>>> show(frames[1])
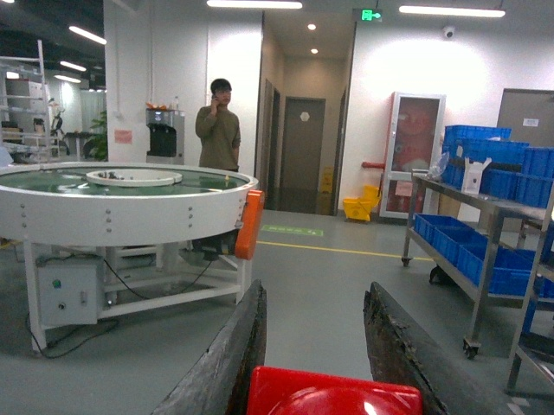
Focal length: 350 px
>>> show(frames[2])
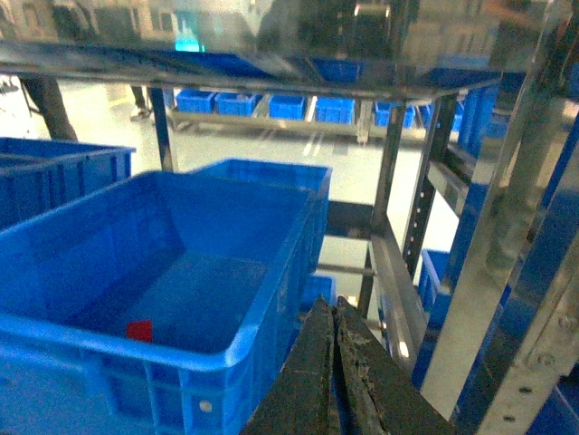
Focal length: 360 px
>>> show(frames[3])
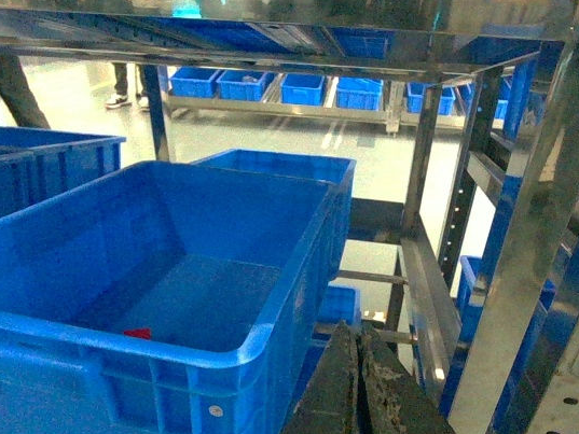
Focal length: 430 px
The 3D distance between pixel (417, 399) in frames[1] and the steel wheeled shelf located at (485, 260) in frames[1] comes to 2.14 m.
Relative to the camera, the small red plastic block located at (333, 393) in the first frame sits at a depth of 0.06 m.
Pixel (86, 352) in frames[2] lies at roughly 0.27 m from the camera.
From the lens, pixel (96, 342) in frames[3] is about 0.29 m away.
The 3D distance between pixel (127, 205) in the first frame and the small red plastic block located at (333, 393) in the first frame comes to 1.72 m.
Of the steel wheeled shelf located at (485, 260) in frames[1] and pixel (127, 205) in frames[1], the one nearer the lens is pixel (127, 205) in frames[1].
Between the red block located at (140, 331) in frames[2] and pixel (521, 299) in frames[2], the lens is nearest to pixel (521, 299) in frames[2].
